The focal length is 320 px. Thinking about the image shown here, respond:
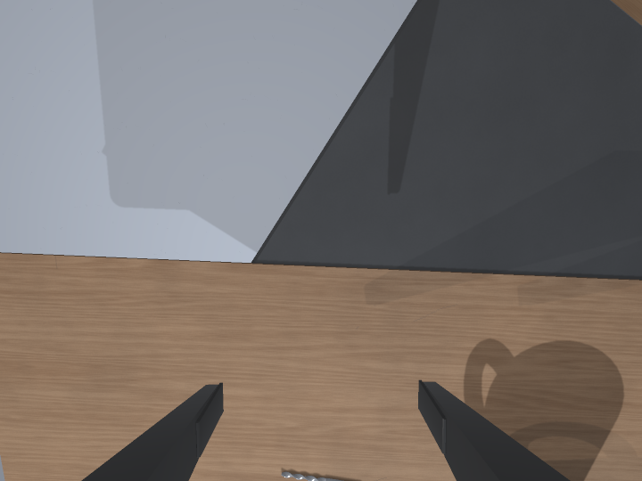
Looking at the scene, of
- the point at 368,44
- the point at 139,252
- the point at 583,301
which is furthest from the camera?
the point at 139,252

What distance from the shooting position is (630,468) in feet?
0.667

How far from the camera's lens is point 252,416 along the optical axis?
200mm

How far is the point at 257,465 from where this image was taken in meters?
0.207

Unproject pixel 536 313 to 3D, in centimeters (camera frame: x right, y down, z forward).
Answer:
(12.3, 4.1, 18.4)

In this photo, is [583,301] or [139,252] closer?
[583,301]

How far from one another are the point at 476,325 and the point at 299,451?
0.442 feet

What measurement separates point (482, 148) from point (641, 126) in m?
0.080

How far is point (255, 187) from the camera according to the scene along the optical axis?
0.886 metres

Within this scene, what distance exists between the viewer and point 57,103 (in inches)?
33.45

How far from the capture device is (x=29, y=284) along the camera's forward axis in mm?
184

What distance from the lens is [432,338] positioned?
188 millimetres

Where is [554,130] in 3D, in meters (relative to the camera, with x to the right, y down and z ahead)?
(0.120, -0.057, 0.166)

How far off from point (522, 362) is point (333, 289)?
0.394 ft

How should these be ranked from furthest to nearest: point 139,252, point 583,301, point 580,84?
1. point 139,252
2. point 583,301
3. point 580,84

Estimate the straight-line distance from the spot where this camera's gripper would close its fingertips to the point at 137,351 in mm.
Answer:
129

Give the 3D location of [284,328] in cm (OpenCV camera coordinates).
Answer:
(-2.1, 5.1, 18.8)

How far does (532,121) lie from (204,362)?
225 mm

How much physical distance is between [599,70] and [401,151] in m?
0.104

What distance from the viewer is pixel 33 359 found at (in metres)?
0.194

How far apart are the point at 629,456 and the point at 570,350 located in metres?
0.087

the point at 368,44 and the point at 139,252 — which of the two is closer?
the point at 368,44

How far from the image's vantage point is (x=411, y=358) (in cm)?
19.0

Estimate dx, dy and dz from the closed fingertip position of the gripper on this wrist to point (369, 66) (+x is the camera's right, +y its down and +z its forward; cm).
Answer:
(12.4, -50.4, 69.9)

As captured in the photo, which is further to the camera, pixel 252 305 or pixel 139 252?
pixel 139 252

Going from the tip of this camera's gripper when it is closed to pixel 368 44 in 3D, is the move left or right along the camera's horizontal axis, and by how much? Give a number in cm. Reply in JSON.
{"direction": "right", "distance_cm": 12.0}
